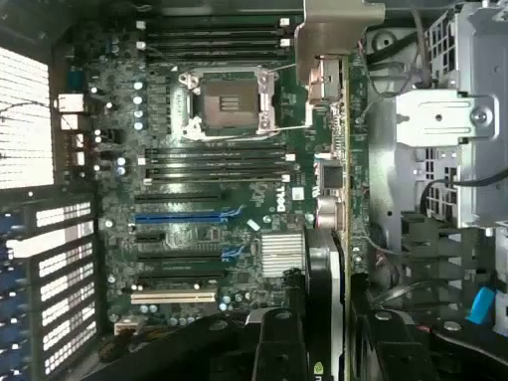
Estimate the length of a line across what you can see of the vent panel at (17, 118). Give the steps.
Actual size ≈ 11.1 cm
Edge pixels: (15, 53), (21, 187)
Size in the image = √((21 − 15)² + (187 − 53)²) = 134 px
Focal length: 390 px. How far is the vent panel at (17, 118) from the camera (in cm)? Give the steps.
Depth = focal length × actual size / size in the image = 390 × 11.1 / 134 = 32.3 cm
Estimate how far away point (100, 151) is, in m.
0.396
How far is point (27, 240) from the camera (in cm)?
29.8
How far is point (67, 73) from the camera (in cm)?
38.7
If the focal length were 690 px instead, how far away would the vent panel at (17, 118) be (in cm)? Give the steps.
Depth = focal length × actual size / size in the image = 690 × 11.1 / 134 = 57.2 cm
